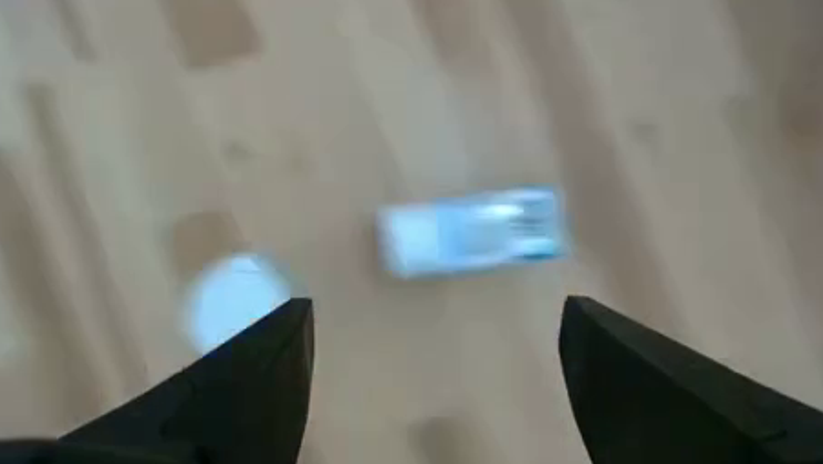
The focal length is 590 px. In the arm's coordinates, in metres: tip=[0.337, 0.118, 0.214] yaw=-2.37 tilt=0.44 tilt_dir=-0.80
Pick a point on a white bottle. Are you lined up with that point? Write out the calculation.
White bottle: pixel (473, 232)
Going straight down, the gripper lands at: (399, 286)
Gap right in the image ~ 0.034 m
Gap up in the image ~ 0.027 m
Image right, in the arm's axes = (cos(yaw), sin(yaw)) = (cos(-2.37), sin(-2.37)) = (-0.717, -0.697)
Image up, in the arm's axes = (-sin(yaw), cos(yaw)) = (0.697, -0.717)
Move = gap right * image right + gap up * image up = 0.034 * (-0.717, -0.697) + 0.027 * (0.697, -0.717) = (-0.006, -0.043) m
Goal = tip + move = (0.337, 0.118) + (-0.006, -0.043) = (0.331, 0.075) m
Distance to move = sqrt((-0.006)**2 + (-0.043)**2) = 0.043 m
Lined up (within 0.02 m)? 0.043 >= 0.02, so no
